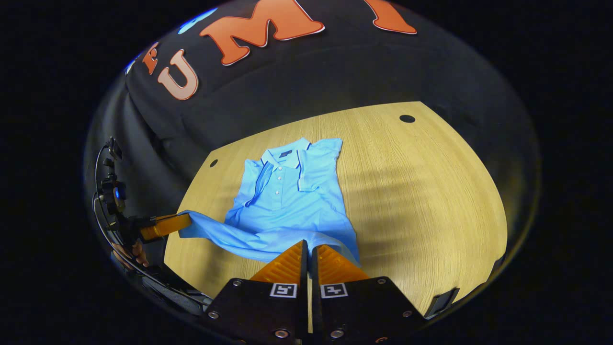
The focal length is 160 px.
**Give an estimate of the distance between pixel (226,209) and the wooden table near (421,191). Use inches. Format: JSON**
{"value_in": 19.0}

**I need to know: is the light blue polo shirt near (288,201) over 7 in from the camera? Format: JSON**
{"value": true}

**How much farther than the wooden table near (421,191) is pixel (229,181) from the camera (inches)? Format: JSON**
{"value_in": 9.5}

